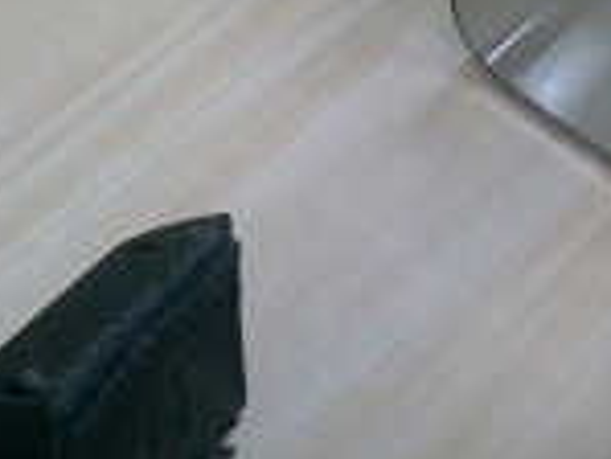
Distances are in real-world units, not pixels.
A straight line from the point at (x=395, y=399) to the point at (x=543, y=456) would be 2.6 centimetres long.
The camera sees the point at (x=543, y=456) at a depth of 13.9 centimetres.
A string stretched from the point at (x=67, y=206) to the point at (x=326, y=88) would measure 5.2 centimetres.
